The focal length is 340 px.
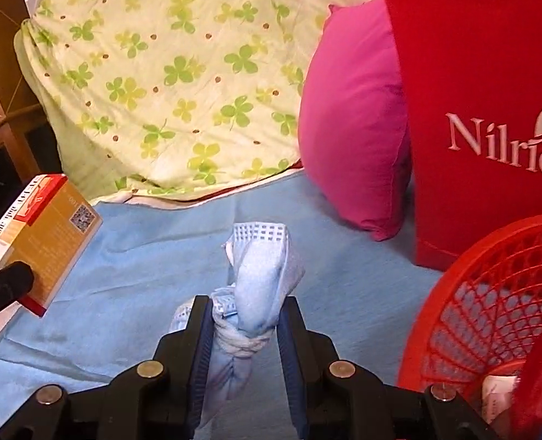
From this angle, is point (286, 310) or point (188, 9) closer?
point (286, 310)

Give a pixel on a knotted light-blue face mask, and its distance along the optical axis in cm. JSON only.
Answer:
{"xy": [258, 274], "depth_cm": 11.3}

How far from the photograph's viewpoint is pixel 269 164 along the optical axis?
34.56 inches

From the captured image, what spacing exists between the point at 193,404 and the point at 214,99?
97.4cm

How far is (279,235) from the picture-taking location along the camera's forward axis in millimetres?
118

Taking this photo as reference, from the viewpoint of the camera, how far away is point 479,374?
0.217 metres

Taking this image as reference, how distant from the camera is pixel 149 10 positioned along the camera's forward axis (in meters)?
0.864

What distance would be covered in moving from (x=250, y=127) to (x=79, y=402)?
899 millimetres

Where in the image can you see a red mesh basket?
(527, 268)

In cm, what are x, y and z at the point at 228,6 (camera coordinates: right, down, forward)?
(-11.6, -64.0, 85.9)

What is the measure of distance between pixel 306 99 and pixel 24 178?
3.119 ft

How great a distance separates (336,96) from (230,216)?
0.318 m

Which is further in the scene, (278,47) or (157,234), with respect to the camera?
(278,47)

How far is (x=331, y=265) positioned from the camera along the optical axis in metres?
0.424

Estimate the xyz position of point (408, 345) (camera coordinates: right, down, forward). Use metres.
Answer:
(0.067, 0.060, 0.145)

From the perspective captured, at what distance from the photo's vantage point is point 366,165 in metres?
0.435

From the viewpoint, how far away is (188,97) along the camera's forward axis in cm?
95.6

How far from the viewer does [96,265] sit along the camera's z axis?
0.652 m

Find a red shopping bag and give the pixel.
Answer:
[527, 92]
